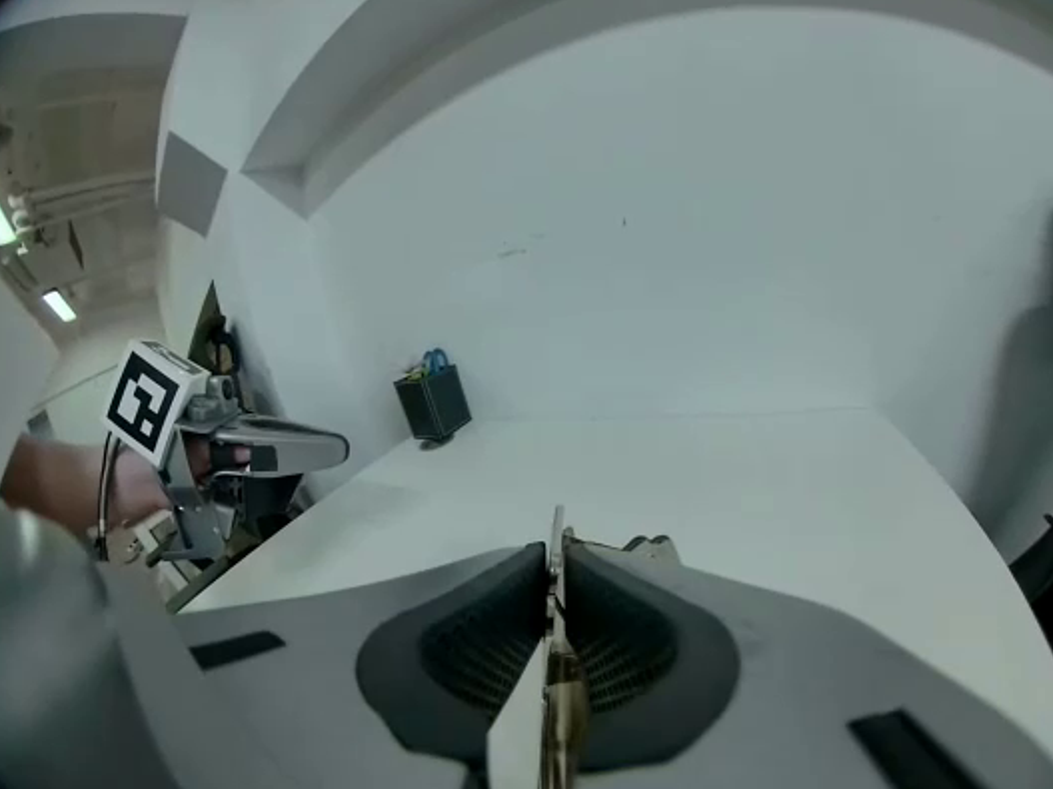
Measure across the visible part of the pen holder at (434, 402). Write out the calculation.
Actual span ≈ 12.4 cm
Edges: (407, 414), (464, 398)
Span in the image = sqrt((464 - 407)^2 + (414 - 398)^2) = 59 px
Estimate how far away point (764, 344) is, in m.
0.388
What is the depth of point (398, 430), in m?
0.794
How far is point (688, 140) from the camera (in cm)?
32.3
